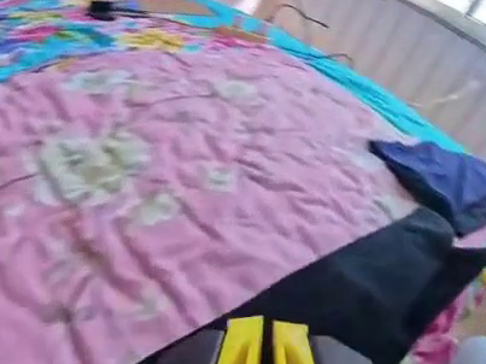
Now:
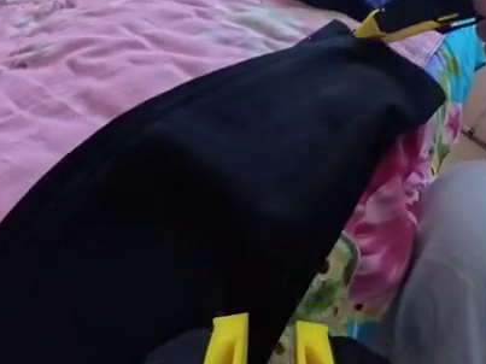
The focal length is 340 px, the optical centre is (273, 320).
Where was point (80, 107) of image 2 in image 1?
[298, 237]
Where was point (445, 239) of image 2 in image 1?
out of view
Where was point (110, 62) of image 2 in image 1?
[312, 211]
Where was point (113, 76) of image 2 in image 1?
[315, 224]
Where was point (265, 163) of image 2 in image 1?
[390, 313]
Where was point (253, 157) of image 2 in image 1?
[386, 308]
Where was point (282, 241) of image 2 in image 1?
[390, 353]
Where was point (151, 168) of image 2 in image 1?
[344, 298]
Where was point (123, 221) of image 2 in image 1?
[328, 319]
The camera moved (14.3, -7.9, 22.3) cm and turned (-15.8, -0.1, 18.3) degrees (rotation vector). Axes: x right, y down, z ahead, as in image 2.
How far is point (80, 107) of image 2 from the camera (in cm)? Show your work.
Match in image 1: (298, 237)
Lens distortion: too large to triangulate
Estimated depth ≈ 23.3 cm
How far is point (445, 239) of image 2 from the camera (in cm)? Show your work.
Match in image 1: out of view, so can't triangulate
Estimated depth ≈ 29.3 cm
